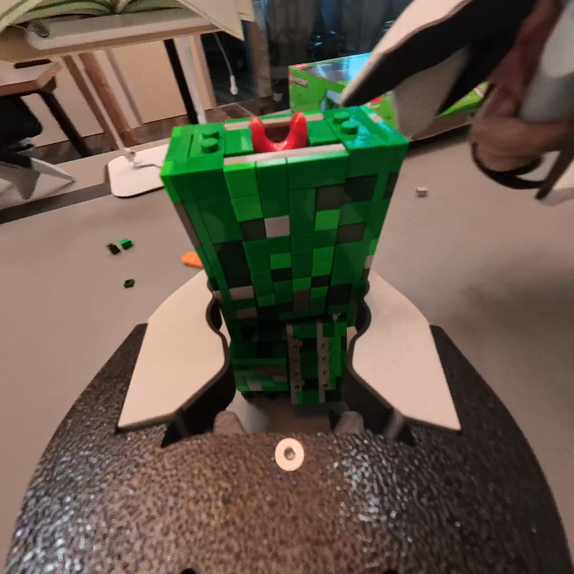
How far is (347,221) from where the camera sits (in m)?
0.077

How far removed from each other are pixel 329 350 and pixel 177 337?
0.249ft

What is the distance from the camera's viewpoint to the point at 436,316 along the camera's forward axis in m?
0.191

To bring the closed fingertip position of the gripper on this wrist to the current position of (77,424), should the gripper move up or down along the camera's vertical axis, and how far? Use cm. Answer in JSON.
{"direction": "down", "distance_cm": 4.2}

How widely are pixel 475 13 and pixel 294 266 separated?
123mm

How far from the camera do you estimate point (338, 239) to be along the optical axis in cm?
8.3

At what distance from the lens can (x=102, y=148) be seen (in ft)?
8.271

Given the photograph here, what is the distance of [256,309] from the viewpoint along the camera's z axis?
0.108m

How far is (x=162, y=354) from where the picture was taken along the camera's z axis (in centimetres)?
7.6

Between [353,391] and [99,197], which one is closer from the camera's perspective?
[353,391]

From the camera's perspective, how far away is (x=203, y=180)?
6.2 centimetres

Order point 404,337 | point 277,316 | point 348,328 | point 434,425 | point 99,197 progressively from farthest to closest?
point 99,197
point 348,328
point 277,316
point 404,337
point 434,425

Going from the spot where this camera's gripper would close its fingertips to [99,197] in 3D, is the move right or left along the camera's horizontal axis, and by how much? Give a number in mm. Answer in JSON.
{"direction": "left", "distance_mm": 280}

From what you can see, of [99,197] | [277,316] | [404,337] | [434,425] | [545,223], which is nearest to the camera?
[434,425]

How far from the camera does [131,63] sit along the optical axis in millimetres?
2636

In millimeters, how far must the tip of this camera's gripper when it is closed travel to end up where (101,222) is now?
304

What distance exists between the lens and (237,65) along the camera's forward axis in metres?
3.323

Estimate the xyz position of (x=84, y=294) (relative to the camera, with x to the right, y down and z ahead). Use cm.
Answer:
(-19.6, 0.7, 23.4)

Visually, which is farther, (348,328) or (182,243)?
(182,243)

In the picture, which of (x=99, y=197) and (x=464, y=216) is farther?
(x=99, y=197)

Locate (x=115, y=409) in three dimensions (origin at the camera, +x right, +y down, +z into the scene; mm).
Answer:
(-43, 31, 61)

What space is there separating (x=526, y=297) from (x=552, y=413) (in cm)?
9.2

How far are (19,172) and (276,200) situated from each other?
0.490 m

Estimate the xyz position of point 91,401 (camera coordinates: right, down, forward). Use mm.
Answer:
(-51, 30, 62)

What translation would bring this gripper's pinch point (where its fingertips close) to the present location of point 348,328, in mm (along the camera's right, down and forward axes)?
(48, 41, 45)

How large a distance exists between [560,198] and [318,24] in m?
3.808

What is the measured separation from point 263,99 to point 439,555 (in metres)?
4.025
